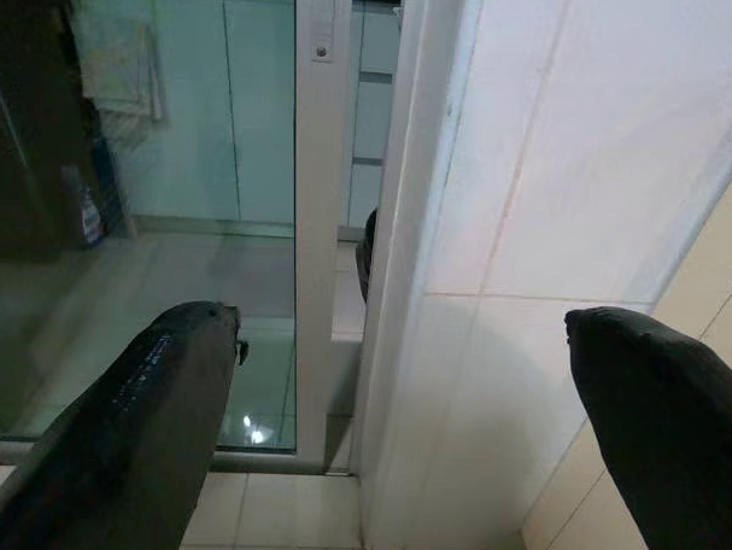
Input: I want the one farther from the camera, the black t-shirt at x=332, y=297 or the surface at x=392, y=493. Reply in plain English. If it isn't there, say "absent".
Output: absent
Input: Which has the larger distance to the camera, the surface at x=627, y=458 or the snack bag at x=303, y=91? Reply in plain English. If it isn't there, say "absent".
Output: absent
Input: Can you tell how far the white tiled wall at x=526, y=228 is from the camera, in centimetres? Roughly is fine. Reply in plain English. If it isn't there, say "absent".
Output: 46 cm.
